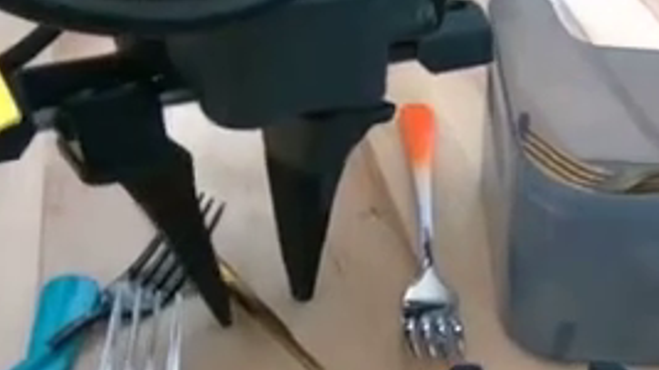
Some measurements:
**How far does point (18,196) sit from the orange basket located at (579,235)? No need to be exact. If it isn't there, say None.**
None

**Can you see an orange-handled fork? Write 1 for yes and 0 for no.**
1

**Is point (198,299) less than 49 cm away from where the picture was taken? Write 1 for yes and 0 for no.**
1

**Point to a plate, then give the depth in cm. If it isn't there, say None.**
None

